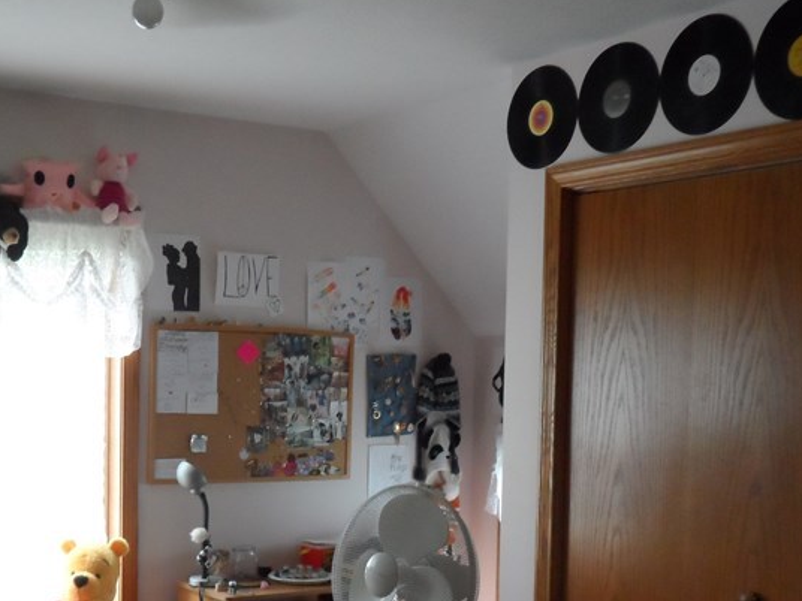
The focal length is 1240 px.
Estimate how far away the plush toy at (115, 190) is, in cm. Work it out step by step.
Edges: (107, 148), (109, 224)
True size ≈ 26.3 cm
Apparent size = sqrt((109 - 107)^2 + (224 - 148)^2) = 76 px
Depth = focal length * true size / apparent size = 1240 * 26.3 / 76 = 429.1 cm
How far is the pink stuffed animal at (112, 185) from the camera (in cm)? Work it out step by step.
Edges: (107, 147), (110, 223)
True size ≈ 26.2 cm
Apparent size = sqrt((110 - 107)^2 + (223 - 147)^2) = 76 px
Depth = focal length * true size / apparent size = 1240 * 26.2 / 76 = 427.5 cm
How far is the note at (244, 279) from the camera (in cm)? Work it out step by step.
Edges: (215, 283), (281, 283)
True size ≈ 25.6 cm
Apparent size = 281 - 215 = 66 px
Depth = focal length * true size / apparent size = 1240 * 25.6 / 66 = 481.0 cm
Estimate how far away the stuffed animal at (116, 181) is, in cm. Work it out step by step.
Edges: (107, 147), (109, 223)
True size ≈ 26.2 cm
Apparent size = sqrt((109 - 107)^2 + (223 - 147)^2) = 76 px
Depth = focal length * true size / apparent size = 1240 * 26.2 / 76 = 427.5 cm
